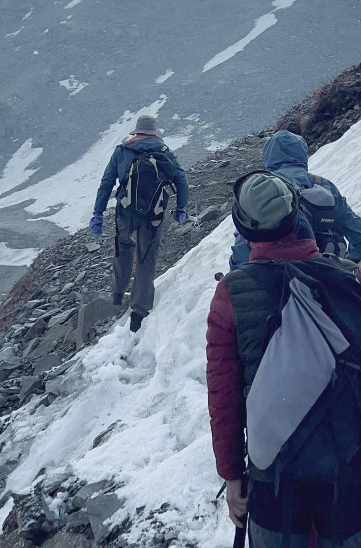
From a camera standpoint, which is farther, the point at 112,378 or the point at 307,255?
the point at 112,378

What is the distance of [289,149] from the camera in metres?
5.39

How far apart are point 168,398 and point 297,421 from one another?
12.1ft

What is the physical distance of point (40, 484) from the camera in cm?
587

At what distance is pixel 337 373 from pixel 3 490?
500 cm

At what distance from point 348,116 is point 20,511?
953 centimetres

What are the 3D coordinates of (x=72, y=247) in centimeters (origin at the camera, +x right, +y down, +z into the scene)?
(-228, -56, 1298)

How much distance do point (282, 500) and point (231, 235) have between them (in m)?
5.90

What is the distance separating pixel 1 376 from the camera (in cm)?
910

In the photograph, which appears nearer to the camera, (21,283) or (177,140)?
(21,283)

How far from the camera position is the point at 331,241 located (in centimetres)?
518

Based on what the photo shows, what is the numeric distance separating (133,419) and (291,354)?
158 inches

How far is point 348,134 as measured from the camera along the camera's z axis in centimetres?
1004

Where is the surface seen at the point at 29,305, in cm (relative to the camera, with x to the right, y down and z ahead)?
(-275, 57, 1117)

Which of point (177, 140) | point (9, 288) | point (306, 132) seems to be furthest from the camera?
point (177, 140)

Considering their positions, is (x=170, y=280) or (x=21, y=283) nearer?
(x=170, y=280)

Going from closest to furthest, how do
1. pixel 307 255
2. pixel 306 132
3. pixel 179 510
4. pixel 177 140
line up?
pixel 307 255, pixel 179 510, pixel 306 132, pixel 177 140

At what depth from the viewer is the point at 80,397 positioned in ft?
23.6

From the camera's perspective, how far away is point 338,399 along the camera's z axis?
2.69 metres

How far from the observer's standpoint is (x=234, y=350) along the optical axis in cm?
280

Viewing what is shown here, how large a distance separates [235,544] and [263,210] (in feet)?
5.25

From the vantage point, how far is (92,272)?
1128cm

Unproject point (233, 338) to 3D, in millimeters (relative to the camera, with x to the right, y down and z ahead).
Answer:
(229, 278, 2777)
